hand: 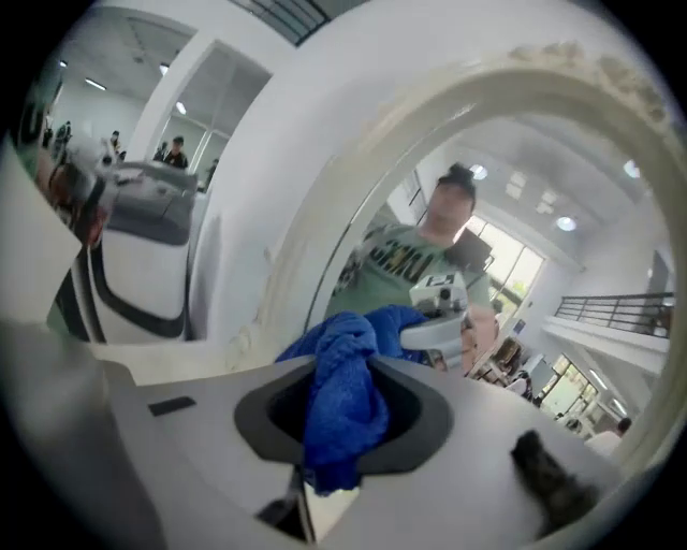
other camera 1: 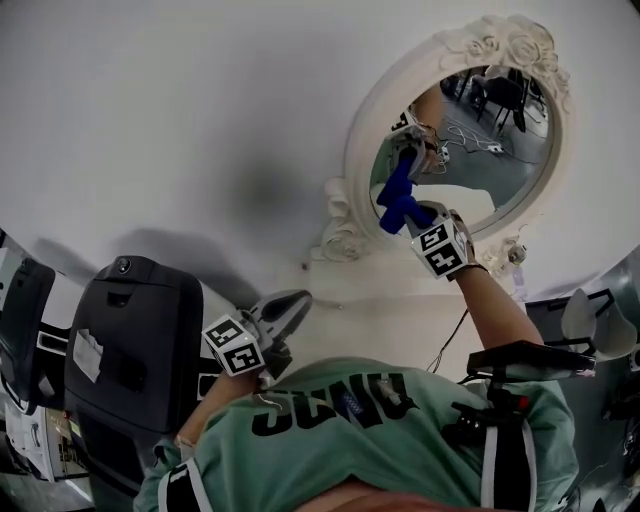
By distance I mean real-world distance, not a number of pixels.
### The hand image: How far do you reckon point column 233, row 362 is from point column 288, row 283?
236 millimetres or so.

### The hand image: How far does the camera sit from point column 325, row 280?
Maybe 186 millimetres.

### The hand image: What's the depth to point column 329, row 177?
Estimated at 153 millimetres.

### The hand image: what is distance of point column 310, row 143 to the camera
251 millimetres from the camera.

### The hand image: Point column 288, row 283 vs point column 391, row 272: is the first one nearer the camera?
yes

